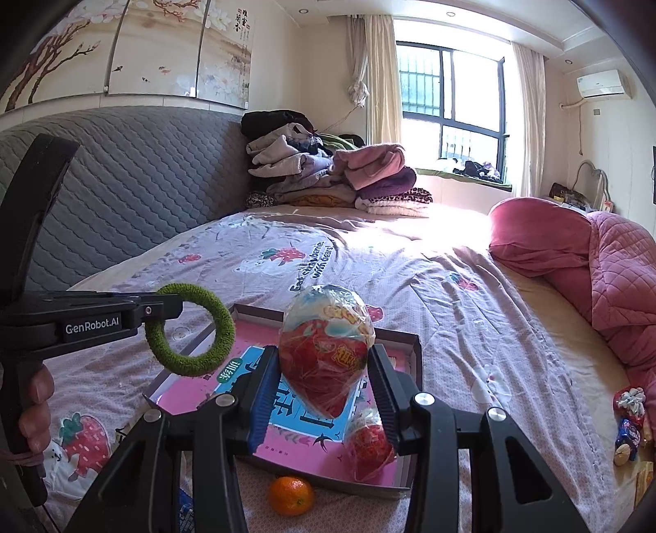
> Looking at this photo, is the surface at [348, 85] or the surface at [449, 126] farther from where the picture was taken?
The surface at [449, 126].
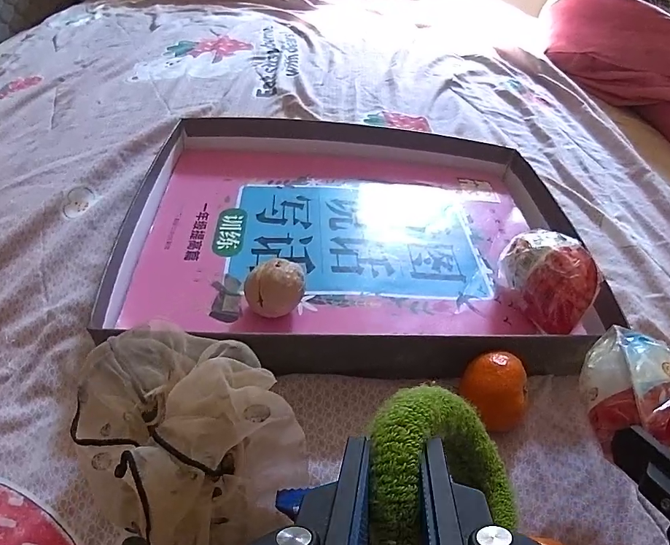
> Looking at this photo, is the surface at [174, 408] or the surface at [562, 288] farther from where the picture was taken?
The surface at [562, 288].
